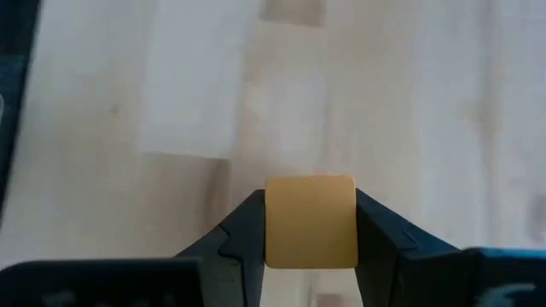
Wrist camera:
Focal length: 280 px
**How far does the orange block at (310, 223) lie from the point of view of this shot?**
8.5 centimetres

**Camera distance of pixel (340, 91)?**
13.6 centimetres

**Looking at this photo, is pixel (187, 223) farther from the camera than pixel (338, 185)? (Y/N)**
Y

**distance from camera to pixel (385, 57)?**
14.0 centimetres

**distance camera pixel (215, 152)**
12.9 centimetres

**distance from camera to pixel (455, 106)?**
14.0 centimetres

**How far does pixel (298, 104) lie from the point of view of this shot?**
13.4 centimetres

